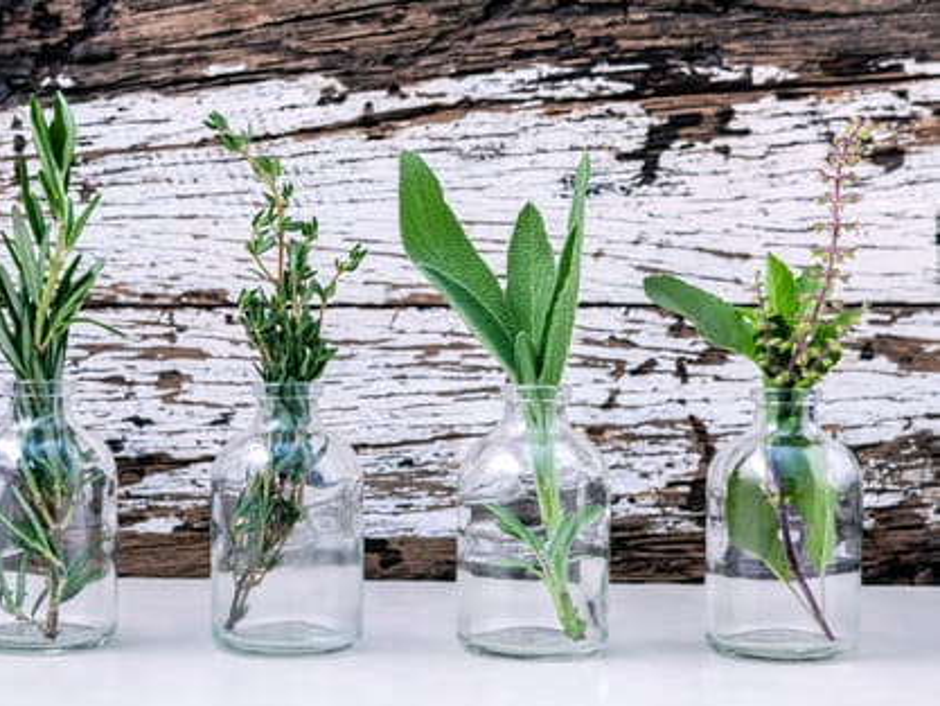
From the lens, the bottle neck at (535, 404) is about 77.0 centimetres away.
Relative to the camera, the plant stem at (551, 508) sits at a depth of 76.5 centimetres.
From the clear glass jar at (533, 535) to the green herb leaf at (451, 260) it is 9.4 centimetres.
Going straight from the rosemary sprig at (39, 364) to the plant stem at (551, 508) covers 17.3 centimetres.
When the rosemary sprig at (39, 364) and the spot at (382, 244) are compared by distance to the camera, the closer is the rosemary sprig at (39, 364).
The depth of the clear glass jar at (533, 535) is 76.5 centimetres.
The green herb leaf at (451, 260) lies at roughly 77.4 centimetres from the camera.
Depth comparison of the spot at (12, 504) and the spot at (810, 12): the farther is the spot at (810, 12).
